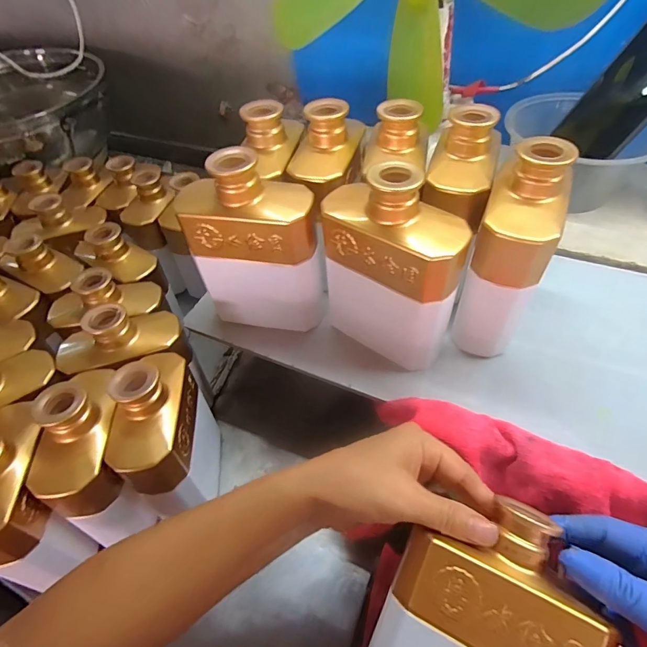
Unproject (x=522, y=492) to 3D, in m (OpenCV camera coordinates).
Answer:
(0.139, 0.118, 0.275)

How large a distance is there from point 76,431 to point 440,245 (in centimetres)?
30.3

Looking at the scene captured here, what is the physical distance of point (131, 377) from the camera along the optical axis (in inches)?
12.34

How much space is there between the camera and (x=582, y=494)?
25.8 centimetres

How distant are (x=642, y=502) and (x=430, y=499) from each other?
5.97 inches

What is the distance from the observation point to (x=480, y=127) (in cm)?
31.0

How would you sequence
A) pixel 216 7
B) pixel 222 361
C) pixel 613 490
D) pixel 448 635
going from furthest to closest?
pixel 216 7
pixel 222 361
pixel 613 490
pixel 448 635

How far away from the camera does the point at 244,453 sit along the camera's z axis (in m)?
0.429

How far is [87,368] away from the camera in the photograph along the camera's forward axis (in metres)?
0.359

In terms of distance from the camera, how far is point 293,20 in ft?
1.434

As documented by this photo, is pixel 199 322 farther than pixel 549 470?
Yes

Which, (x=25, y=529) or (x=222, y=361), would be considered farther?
(x=222, y=361)

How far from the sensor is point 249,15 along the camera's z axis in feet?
1.963

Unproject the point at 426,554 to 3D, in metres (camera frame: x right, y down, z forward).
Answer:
(0.060, 0.135, 0.230)

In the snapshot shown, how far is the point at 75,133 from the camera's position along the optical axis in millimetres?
634

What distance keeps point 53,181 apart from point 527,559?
675mm

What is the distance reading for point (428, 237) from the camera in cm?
26.7

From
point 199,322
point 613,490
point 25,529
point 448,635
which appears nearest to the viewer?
point 448,635

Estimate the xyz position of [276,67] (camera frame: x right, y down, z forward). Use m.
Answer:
(-0.076, -0.414, 0.635)

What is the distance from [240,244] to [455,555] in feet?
0.845

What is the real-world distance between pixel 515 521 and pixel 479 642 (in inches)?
2.59

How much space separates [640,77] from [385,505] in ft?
1.627

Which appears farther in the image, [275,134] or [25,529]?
[275,134]
